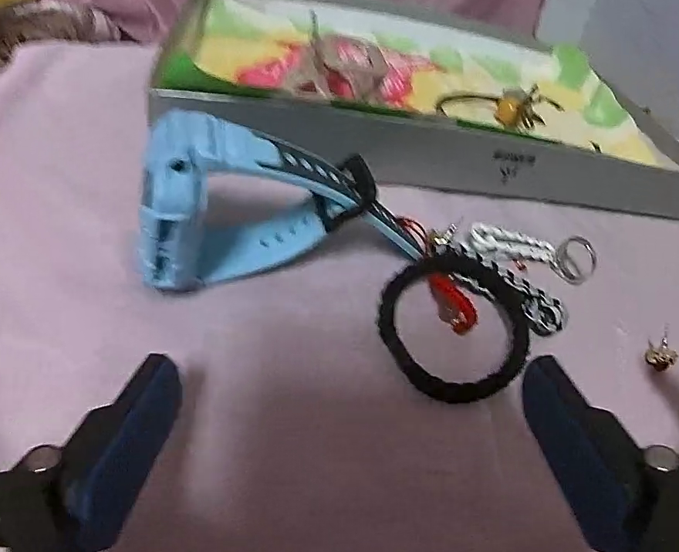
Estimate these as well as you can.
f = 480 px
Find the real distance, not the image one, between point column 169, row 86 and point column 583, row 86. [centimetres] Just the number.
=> 37.3
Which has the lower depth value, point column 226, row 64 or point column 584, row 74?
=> point column 226, row 64
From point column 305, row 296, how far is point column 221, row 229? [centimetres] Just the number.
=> 4.1
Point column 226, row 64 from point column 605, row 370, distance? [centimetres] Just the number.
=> 26.7
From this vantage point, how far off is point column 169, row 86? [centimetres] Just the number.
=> 16.6
